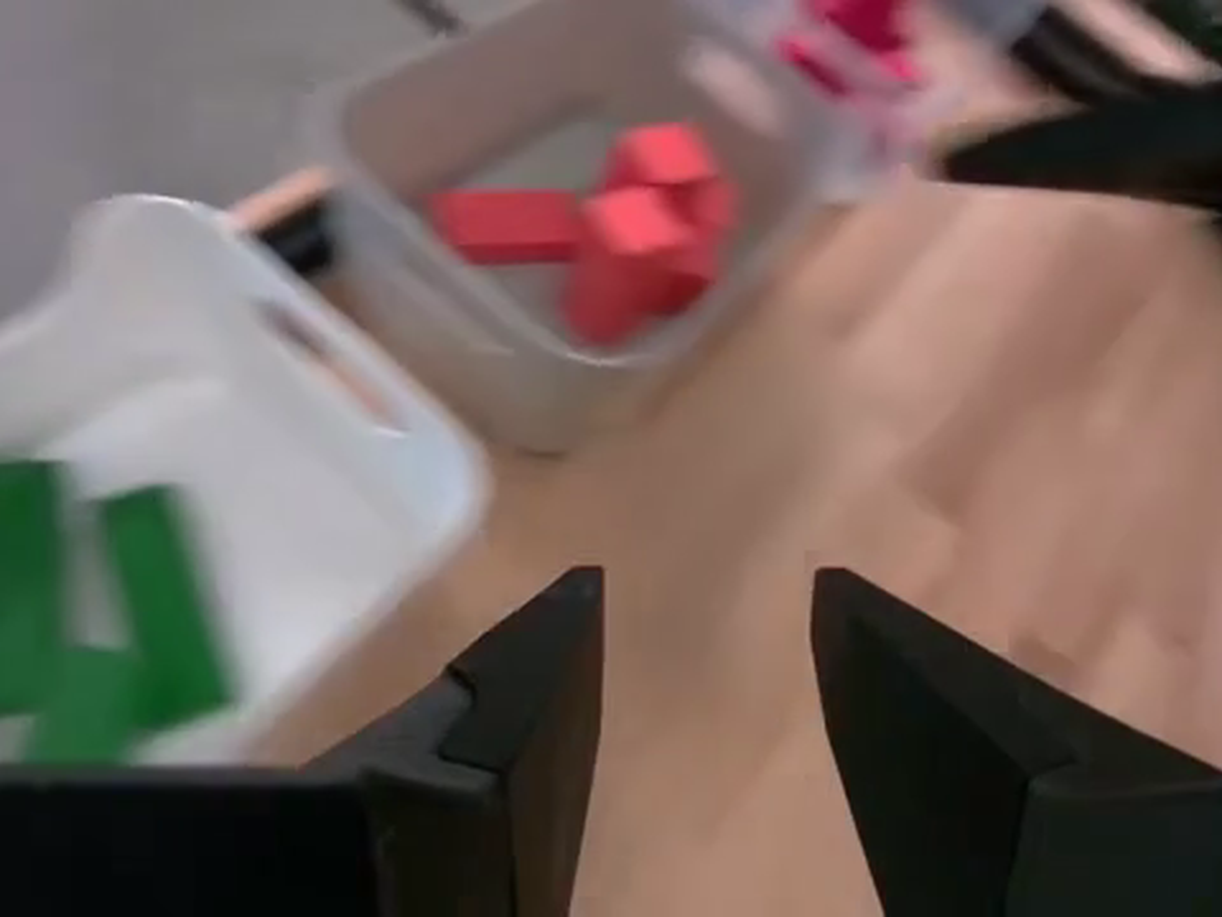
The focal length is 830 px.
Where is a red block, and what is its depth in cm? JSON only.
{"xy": [507, 227], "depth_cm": 35.1}
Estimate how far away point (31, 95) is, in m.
1.257
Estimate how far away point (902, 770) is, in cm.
8.1
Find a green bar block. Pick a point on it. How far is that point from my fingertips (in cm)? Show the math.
Where the fingertips would meet: at (723, 609), depth ≈ 11.0 cm
Green bar block: at (187, 689), depth ≈ 24.1 cm
Forward = object depth - fingertip depth = 24.1 - 11.0 = 13.1 cm
Right of the fingertips ≈ -14.6 cm
Down from the fingertips ≈ 4.7 cm
Distance = √(forward² + right² + down²) = √(13.1² + (-14.6)² + 4.7²) = 20.2 cm
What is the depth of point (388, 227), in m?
0.266
